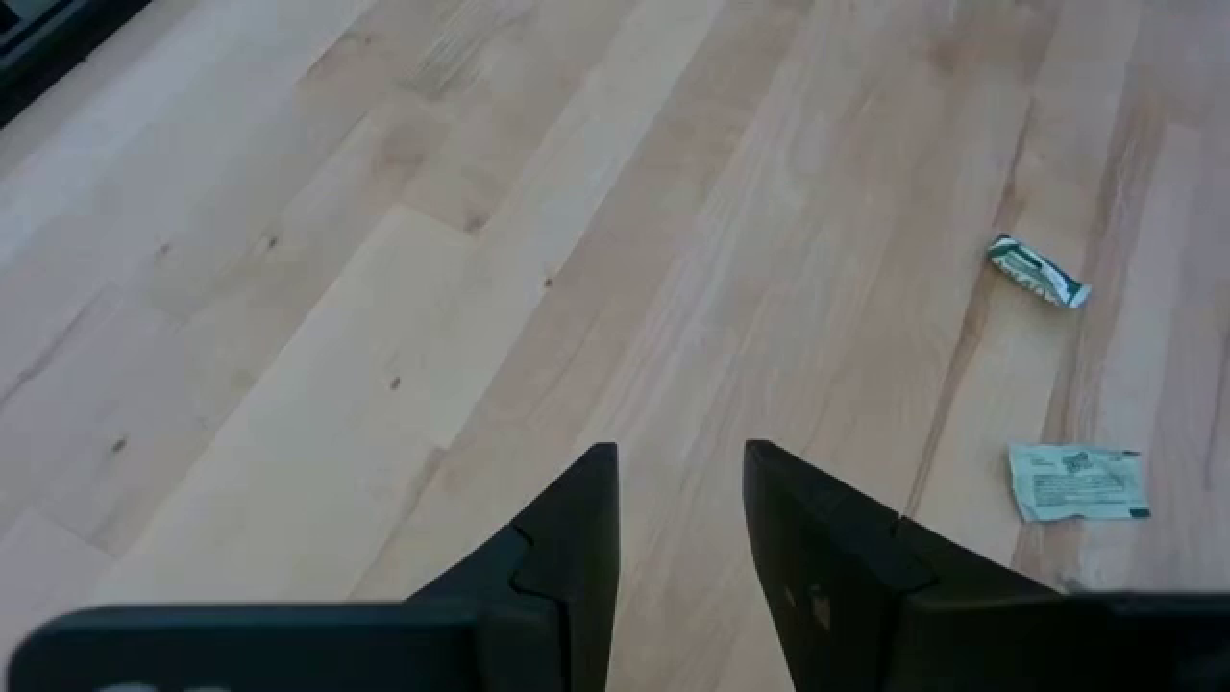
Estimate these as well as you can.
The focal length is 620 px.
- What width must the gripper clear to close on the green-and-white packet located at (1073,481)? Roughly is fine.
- 3 centimetres.
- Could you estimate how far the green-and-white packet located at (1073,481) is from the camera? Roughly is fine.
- 27 centimetres.
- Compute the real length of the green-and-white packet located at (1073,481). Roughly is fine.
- 6 centimetres.
